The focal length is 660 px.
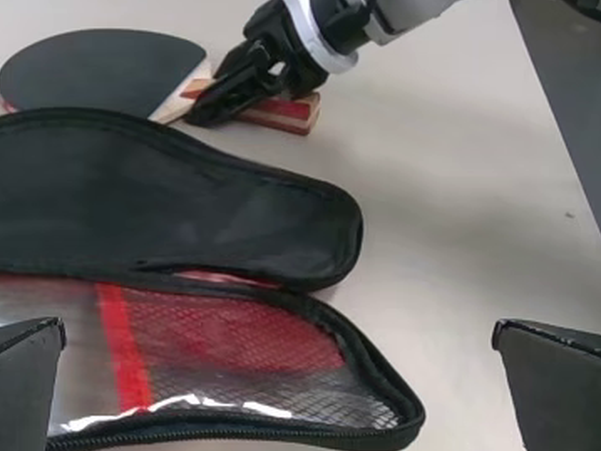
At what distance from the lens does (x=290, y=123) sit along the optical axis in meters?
0.459

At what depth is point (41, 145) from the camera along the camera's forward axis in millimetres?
416

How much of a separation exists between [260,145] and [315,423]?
0.241 m

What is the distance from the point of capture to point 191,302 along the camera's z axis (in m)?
0.299

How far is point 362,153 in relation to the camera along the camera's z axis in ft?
1.495

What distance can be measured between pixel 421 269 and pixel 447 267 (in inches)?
0.58

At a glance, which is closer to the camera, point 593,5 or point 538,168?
point 593,5

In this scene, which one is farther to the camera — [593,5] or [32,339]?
[593,5]

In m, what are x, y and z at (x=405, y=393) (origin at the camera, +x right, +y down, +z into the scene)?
(0.043, 0.069, 0.272)

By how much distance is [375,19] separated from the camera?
396mm

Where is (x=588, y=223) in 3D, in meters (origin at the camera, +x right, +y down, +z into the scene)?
(0.163, 0.000, 0.398)

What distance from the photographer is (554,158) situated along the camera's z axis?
17.75 inches

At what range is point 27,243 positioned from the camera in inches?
13.54

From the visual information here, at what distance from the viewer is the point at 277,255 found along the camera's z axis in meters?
0.350

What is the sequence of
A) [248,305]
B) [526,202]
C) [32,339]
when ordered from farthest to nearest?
[526,202] > [248,305] > [32,339]

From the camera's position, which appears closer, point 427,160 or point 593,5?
point 593,5

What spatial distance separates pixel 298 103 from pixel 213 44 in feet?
0.500

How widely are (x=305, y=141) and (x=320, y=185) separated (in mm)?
71

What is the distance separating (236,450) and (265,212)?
0.514 ft

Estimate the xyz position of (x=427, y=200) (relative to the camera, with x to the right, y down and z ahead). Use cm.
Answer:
(7.6, -1.4, 41.7)

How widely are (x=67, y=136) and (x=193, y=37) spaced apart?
19.3 cm

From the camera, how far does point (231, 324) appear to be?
293mm

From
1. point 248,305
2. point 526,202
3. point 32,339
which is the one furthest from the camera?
point 526,202
